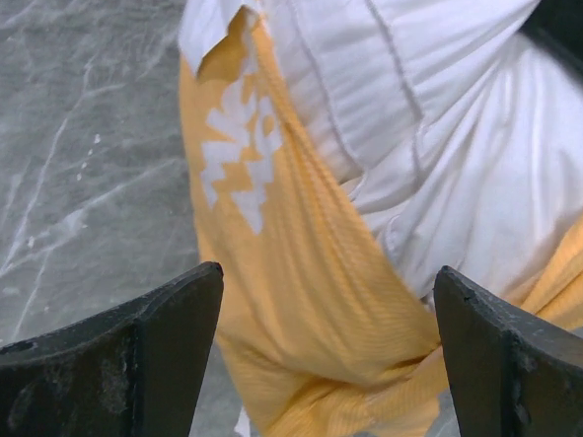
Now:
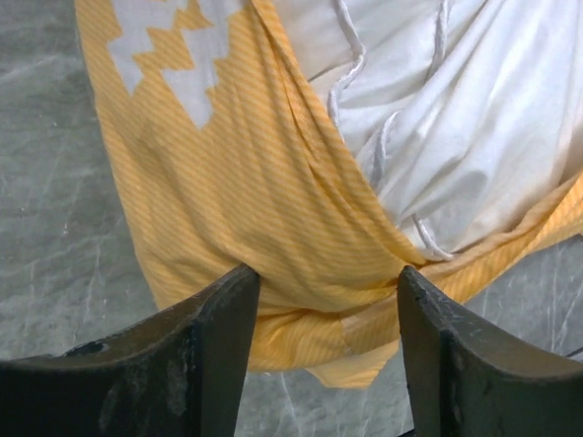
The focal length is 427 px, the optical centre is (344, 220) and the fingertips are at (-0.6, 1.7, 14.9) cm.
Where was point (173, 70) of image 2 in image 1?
[238, 191]
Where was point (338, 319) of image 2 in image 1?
[363, 393]
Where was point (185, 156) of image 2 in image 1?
[246, 256]
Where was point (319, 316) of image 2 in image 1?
[347, 390]
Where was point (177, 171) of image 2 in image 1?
[240, 268]
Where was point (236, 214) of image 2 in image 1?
[280, 302]
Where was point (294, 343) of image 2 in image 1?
[326, 415]
